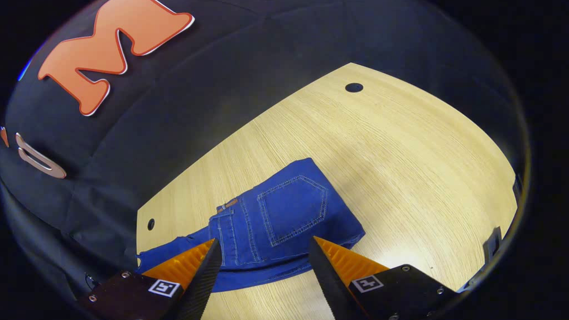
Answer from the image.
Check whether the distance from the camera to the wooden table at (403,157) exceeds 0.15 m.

Yes

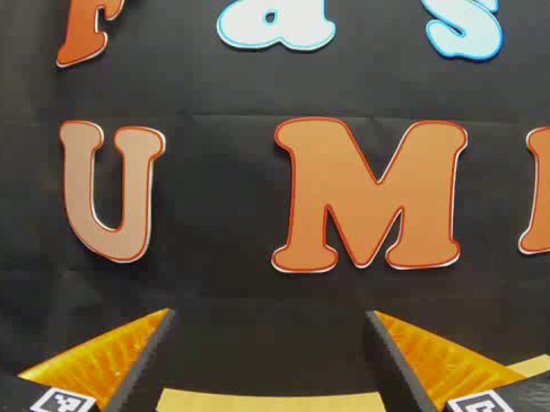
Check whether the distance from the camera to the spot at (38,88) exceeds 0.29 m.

Yes

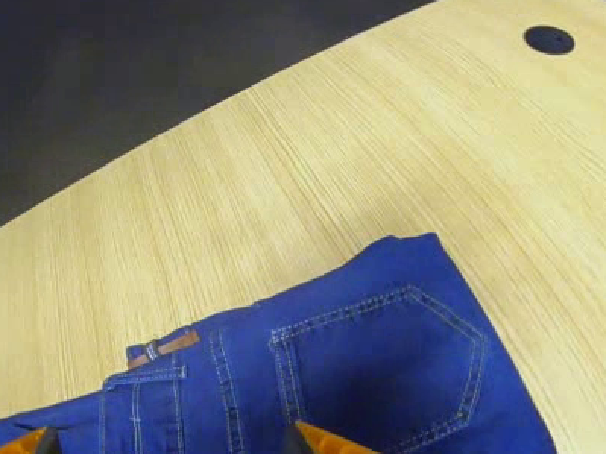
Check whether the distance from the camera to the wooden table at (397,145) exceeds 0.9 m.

No

